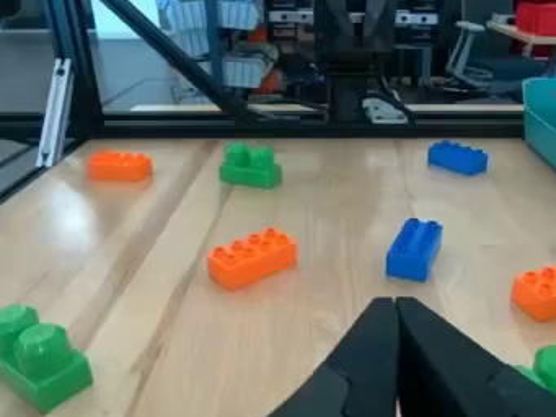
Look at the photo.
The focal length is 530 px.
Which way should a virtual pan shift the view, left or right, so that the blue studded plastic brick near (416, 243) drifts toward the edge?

left

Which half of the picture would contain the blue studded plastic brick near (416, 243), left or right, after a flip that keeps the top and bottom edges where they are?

left

